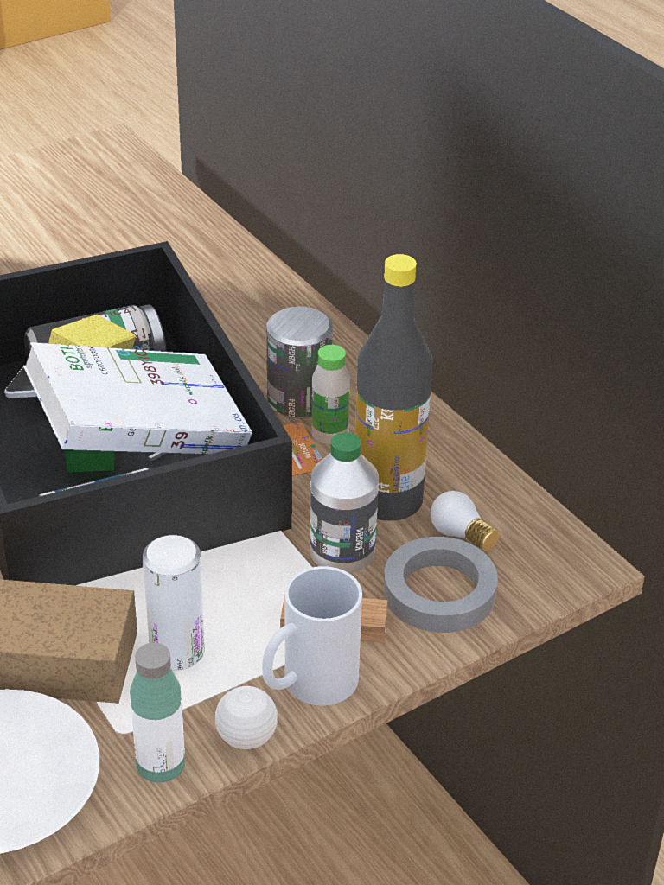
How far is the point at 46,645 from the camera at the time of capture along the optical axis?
1.50m

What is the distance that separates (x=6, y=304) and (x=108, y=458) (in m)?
0.25

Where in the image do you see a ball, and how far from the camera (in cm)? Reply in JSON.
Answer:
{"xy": [245, 717], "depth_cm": 145.0}

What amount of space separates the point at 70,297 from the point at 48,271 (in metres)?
0.05

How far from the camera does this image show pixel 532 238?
1.80 metres

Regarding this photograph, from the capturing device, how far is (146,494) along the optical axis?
160.7cm

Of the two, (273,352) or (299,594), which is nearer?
(299,594)

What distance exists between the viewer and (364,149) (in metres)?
2.04

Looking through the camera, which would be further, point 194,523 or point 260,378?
point 260,378

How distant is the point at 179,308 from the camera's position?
1.90m

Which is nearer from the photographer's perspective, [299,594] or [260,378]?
[299,594]

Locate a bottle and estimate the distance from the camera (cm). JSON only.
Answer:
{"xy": [330, 394], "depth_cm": 178.1}

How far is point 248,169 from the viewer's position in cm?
232.3

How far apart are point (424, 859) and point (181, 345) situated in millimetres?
910

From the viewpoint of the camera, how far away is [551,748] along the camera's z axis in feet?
7.09

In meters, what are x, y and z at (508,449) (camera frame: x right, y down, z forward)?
(0.217, 0.009, 1.995)

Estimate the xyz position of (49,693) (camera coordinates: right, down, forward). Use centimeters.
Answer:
(-26.4, 23.5, 152.3)

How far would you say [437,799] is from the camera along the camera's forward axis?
247.0 cm

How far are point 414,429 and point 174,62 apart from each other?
2.91 m
